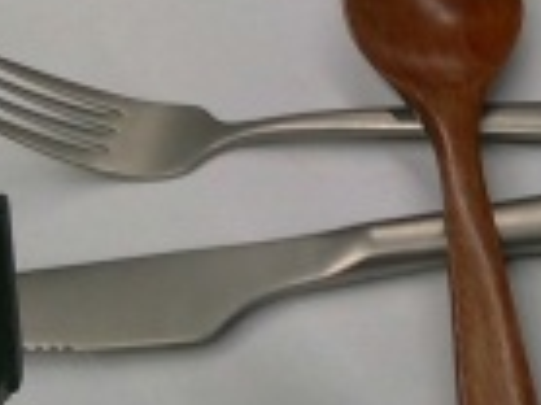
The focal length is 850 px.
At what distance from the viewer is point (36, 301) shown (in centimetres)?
17.4

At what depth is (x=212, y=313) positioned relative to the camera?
16.5 cm

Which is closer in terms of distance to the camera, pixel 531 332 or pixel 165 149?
pixel 531 332

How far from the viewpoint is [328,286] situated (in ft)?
0.543

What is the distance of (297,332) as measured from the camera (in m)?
0.162

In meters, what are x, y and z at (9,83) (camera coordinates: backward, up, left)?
(-0.202, 0.028, 0.060)

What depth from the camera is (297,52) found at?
21.2 centimetres

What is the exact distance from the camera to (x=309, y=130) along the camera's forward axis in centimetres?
18.9

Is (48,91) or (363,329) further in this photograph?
(48,91)

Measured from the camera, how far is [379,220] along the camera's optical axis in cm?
16.9

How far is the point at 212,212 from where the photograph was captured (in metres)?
0.186

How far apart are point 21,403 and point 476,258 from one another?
9.0cm

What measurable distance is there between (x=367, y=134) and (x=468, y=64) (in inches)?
1.05

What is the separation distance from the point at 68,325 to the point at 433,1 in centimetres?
10.3

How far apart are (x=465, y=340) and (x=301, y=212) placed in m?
0.049

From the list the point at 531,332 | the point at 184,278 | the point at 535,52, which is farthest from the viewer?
the point at 535,52

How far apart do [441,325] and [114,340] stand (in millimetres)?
62

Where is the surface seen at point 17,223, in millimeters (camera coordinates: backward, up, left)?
(-197, -5, 57)

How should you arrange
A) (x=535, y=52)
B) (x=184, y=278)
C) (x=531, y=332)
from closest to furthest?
(x=531, y=332), (x=184, y=278), (x=535, y=52)

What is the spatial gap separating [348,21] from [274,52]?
0.083 ft

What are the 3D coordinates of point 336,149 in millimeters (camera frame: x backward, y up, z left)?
(-189, 12, -15)

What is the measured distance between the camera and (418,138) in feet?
0.600
